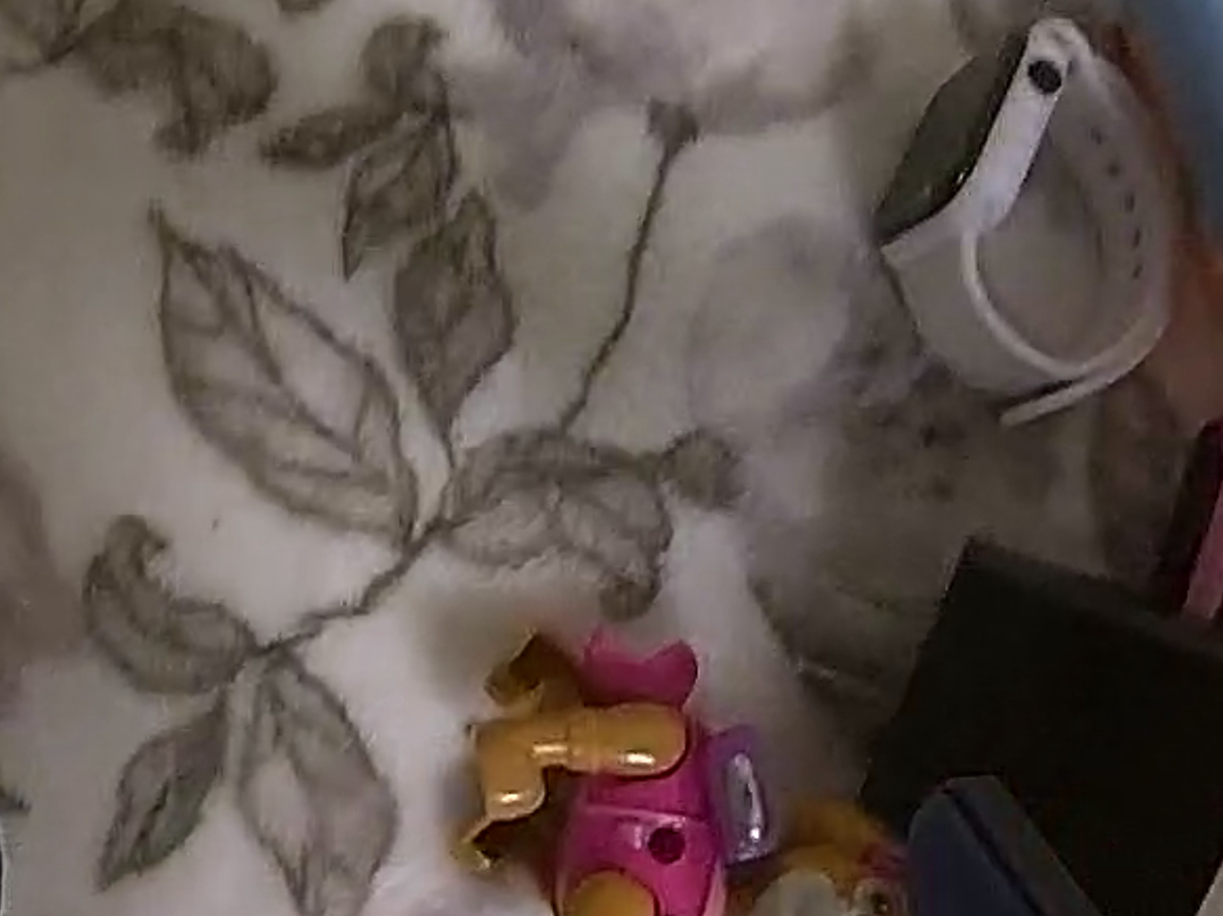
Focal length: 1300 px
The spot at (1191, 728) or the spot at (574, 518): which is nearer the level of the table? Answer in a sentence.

It's the spot at (574, 518).

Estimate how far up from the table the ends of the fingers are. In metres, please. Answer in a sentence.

I'd estimate 0.050 m.

